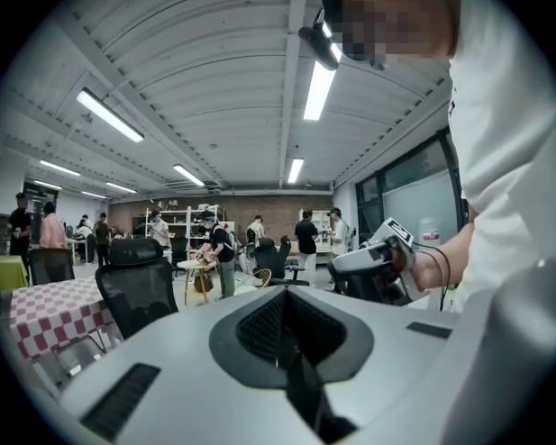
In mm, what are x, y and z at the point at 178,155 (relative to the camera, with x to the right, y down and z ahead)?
(-2184, -1465, 2430)

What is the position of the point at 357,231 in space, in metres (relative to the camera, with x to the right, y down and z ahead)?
(2.287, 0.253, 3.582)

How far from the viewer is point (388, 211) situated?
2.524 meters

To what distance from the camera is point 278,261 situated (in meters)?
2.172

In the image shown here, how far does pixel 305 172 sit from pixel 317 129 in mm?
1777

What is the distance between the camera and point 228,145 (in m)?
2.441

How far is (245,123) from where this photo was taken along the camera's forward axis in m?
1.892

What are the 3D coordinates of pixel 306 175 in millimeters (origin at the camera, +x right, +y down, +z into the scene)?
(876, -1446, 3954)

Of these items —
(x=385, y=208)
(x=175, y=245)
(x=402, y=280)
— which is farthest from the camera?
(x=175, y=245)

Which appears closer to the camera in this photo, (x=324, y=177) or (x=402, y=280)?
(x=402, y=280)

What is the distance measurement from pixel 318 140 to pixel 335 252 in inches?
86.39

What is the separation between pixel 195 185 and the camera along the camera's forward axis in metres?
4.039

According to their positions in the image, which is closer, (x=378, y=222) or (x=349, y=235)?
(x=349, y=235)

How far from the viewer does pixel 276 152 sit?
9.154ft

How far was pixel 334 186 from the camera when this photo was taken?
4295 mm

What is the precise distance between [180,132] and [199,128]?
0.404 m

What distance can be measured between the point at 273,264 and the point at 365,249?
6.337ft

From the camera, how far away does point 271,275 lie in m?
1.962

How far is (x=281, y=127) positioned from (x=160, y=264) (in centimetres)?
242.3

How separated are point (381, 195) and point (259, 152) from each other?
2.978 metres

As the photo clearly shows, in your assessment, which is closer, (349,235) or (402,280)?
(402,280)

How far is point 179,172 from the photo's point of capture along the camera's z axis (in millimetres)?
3387

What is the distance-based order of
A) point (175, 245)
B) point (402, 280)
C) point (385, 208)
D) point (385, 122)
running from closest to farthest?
point (402, 280) < point (385, 122) < point (385, 208) < point (175, 245)
